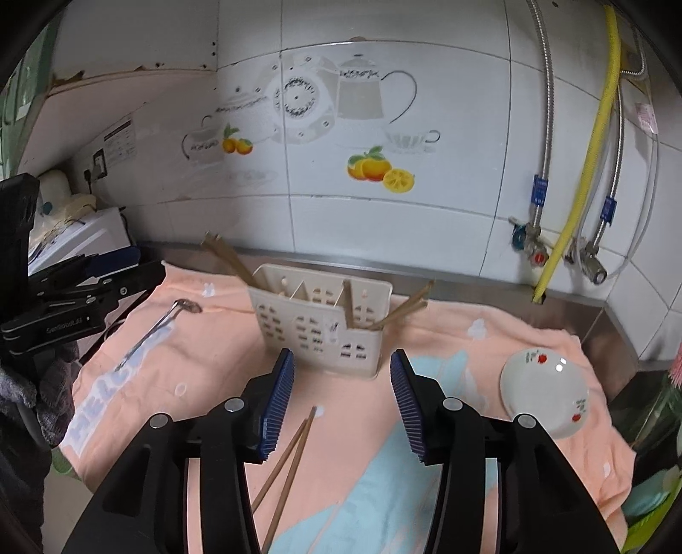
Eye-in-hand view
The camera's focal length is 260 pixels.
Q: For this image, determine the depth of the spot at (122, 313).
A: 49.0 cm.
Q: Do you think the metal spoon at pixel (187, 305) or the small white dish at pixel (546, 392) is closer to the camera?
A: The small white dish.
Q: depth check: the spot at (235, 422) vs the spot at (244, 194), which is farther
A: The spot at (244, 194).
